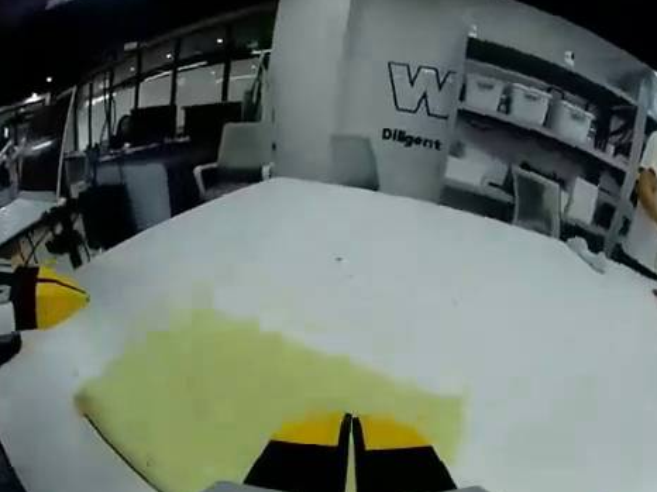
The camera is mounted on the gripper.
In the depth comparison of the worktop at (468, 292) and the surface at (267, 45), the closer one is the worktop at (468, 292).
